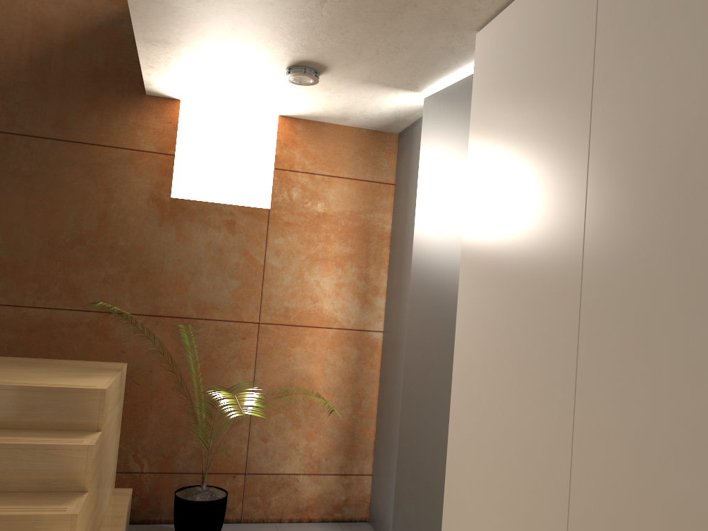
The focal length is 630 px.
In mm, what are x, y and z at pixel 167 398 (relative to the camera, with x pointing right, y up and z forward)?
(-1106, -791, 3708)

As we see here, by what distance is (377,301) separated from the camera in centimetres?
407

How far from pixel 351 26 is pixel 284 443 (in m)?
2.49

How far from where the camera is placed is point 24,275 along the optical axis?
3531 mm

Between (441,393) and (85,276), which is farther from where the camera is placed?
(85,276)

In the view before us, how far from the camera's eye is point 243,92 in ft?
11.7

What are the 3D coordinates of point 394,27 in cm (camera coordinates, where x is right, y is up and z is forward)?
(17, 98, 258)

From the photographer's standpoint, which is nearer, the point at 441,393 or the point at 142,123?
the point at 441,393

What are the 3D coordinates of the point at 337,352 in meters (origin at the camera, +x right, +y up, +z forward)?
(-0.11, -0.56, 3.99)

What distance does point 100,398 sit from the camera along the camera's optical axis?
2.68 metres

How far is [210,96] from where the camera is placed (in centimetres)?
368

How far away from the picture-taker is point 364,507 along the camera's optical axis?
13.1 feet

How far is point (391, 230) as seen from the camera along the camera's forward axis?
4103 millimetres

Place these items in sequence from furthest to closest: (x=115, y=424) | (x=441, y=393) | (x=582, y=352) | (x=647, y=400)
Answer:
(x=115, y=424) → (x=441, y=393) → (x=582, y=352) → (x=647, y=400)

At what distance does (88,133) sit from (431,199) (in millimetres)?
2057

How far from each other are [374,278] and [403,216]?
0.46m

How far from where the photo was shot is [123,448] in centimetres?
363

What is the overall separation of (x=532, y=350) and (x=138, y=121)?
280 cm

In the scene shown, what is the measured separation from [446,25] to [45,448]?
2.29 meters

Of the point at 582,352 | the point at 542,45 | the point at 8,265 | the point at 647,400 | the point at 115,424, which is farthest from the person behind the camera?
the point at 8,265

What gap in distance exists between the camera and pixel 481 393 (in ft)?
7.26

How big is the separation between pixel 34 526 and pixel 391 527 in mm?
2036
